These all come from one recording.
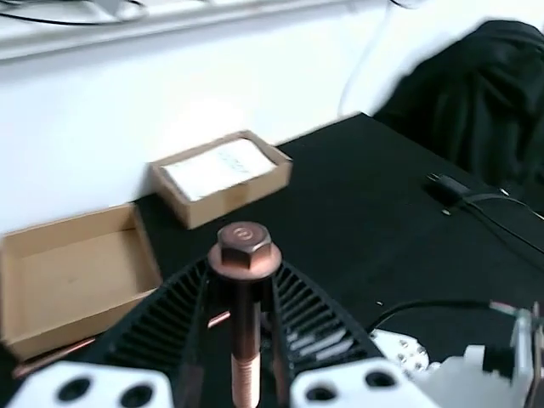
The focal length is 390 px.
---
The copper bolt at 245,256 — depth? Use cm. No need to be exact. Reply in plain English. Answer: It's about 11 cm away.
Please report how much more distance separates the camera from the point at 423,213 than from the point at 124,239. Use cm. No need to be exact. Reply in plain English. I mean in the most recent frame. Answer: My estimate is 9 cm.
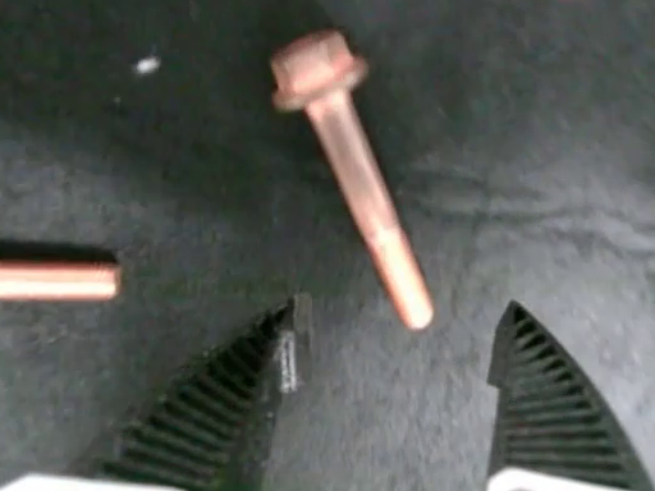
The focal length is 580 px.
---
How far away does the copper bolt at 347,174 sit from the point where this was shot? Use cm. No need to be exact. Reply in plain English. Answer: Depth: 13 cm.
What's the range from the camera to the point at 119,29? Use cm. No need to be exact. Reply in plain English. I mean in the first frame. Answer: Somewhere near 45 cm.
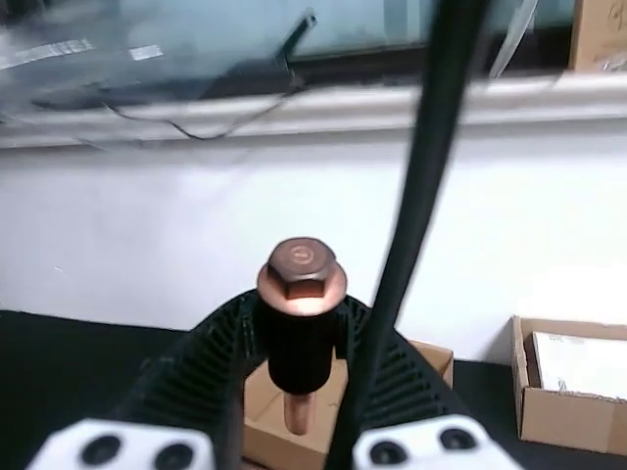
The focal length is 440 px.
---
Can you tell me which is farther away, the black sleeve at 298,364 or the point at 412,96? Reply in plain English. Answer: The point at 412,96 is deeper.
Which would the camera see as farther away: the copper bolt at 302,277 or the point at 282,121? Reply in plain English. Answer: My answer is the point at 282,121.
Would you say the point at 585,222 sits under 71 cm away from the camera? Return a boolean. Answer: true
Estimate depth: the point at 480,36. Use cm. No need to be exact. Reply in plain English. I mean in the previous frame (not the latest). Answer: 12 cm from the camera.
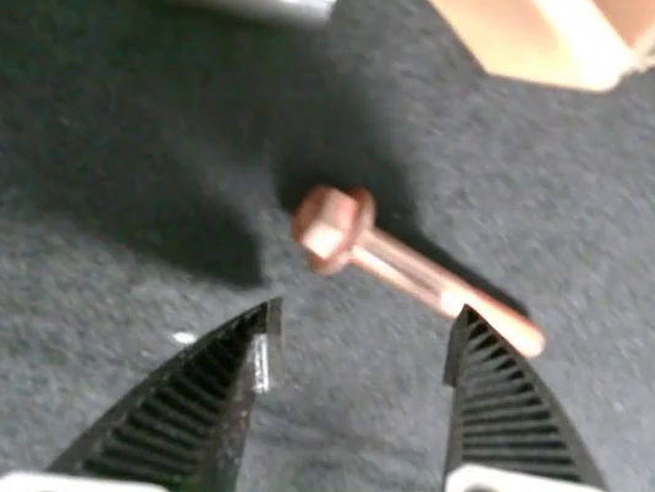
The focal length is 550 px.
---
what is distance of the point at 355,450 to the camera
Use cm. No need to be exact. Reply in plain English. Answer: 14 cm from the camera.
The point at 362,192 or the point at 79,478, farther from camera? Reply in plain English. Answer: I'd go with the point at 362,192.
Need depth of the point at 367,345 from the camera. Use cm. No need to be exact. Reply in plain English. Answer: Estimated at 14 cm.
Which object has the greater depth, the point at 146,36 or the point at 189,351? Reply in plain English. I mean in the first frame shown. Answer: It would be the point at 146,36.
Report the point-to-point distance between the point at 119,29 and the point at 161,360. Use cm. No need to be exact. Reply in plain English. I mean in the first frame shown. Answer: My estimate is 46 cm.
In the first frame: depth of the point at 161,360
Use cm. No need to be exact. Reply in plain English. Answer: 8 cm from the camera.
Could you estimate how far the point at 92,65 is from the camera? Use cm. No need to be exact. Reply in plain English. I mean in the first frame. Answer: Maybe 46 cm.
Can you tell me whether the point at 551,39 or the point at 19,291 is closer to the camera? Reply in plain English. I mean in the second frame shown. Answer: It looks like the point at 551,39 is nearer.
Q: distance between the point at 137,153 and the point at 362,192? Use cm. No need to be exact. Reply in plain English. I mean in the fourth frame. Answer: Estimated: 5 cm.
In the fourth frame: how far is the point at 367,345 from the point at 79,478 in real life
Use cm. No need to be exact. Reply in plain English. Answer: Best guess: 7 cm.
